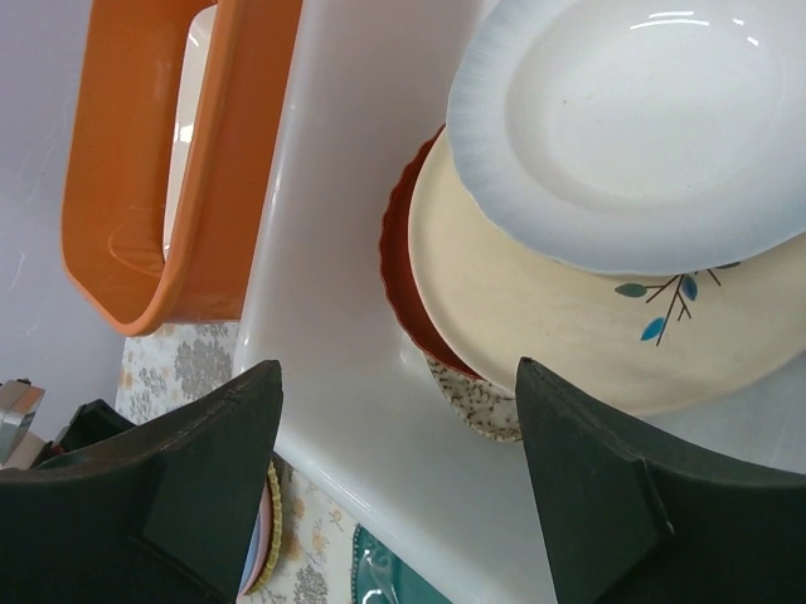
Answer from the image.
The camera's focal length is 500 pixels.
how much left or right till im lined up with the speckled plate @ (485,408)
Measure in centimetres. Best guess: 5.3 centimetres to the right.
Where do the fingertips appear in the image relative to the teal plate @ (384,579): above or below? The fingertips appear above the teal plate @ (384,579) in the image.
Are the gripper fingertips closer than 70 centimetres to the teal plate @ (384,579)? Yes.
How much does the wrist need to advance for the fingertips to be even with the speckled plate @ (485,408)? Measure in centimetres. Around 7.3 centimetres to go.
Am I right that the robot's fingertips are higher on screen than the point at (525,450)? Yes.
